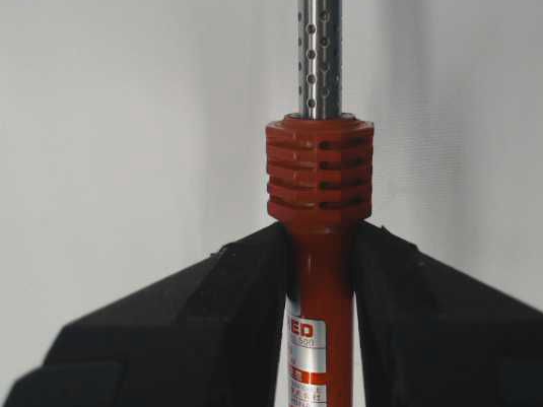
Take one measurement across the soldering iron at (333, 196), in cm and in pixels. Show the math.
Physical size ≈ 2.4 cm
Opposite edges: (268, 196), (371, 196)
Apparent size = 371 - 268 = 103 px
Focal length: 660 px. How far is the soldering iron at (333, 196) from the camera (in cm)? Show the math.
Distance = focal length · physical size / apparent size = 660 · 2.4 / 103 = 15.4 cm
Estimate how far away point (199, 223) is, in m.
0.215
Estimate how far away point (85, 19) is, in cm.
18.1
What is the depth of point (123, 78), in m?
0.189
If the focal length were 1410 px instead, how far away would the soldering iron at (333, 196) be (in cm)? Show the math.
Distance = focal length · physical size / apparent size = 1410 · 2.4 / 103 = 32.9 cm
